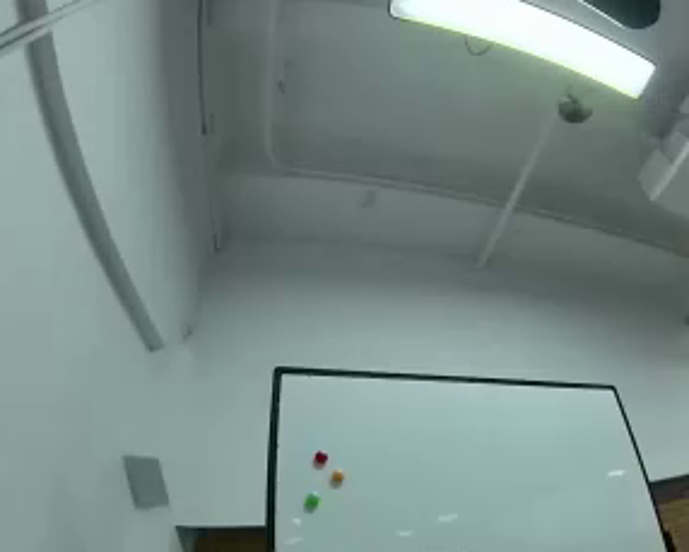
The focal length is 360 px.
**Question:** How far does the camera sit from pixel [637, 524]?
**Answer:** Measured from the camera, pixel [637, 524] is 0.67 metres away.

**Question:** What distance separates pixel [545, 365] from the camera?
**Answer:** In this image, the depth of pixel [545, 365] is roughly 1.85 metres.

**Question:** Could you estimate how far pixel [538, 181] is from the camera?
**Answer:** From the lens, pixel [538, 181] is about 2.18 metres away.

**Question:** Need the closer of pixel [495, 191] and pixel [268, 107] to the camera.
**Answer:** Between pixel [495, 191] and pixel [268, 107], the lens is nearest to pixel [268, 107].

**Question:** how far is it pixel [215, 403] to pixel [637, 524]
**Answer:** From pixel [215, 403] to pixel [637, 524] it is 1.72 metres.

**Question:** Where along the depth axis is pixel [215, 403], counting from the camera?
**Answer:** Pixel [215, 403] has a depth from the camera of 1.58 metres.

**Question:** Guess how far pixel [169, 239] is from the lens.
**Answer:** Pixel [169, 239] appears at a camera distance of 1.64 metres.

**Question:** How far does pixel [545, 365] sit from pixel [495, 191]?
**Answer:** The direct distance between pixel [495, 191] and pixel [545, 365] works out to 1.15 metres.

